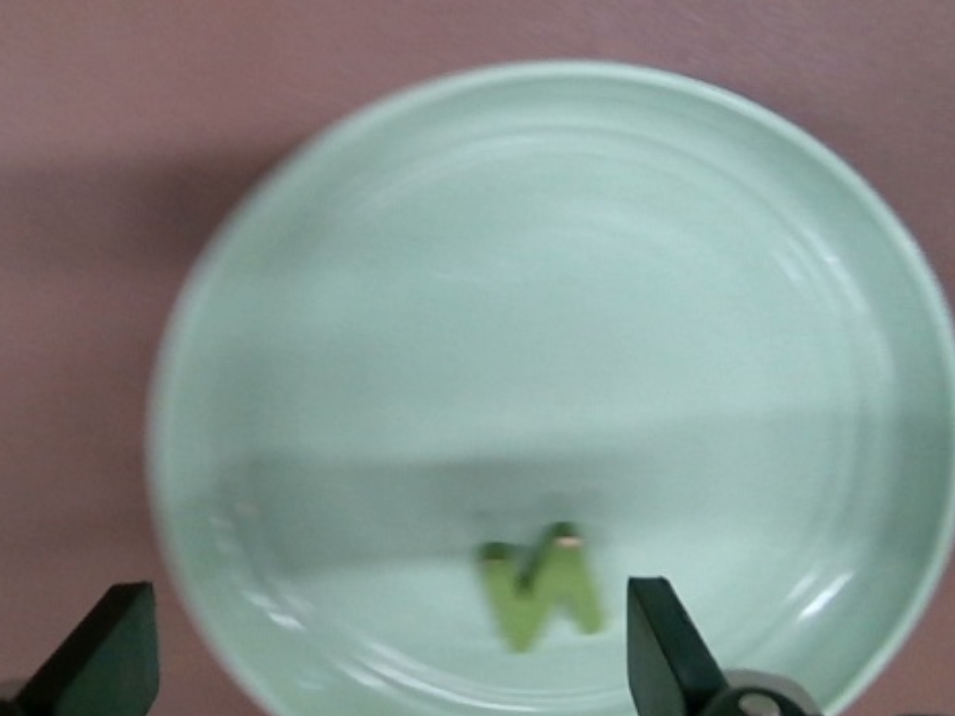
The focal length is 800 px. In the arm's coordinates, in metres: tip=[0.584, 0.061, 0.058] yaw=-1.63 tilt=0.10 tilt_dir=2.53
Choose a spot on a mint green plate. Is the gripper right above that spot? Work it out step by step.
Mint green plate: at (543, 294)
Where the gripper would land: (413, 477)
Gap right in the picture ~ 0.034 m
Gap up in the picture ~ 0.051 m
Picture right, in the arm's axes = (cos(yaw), sin(yaw)) = (cos(-1.63), sin(-1.63)) = (-0.059, -0.998)
Picture up, in the arm's axes = (-sin(yaw), cos(yaw)) = (0.998, -0.059)
Move = gap right * picture right + gap up * picture up = 0.034 * (-0.059, -0.998) + 0.051 * (0.998, -0.059) = (0.049, -0.037) m
New position = tip + move = (0.584, 0.061) + (0.049, -0.037) = (0.633, 0.024) m
Length of the move = sqrt(0.049**2 + (-0.037)**2) = 0.061 m
Lined up (within 0.02 m)? 0.061 >= 0.02, so no
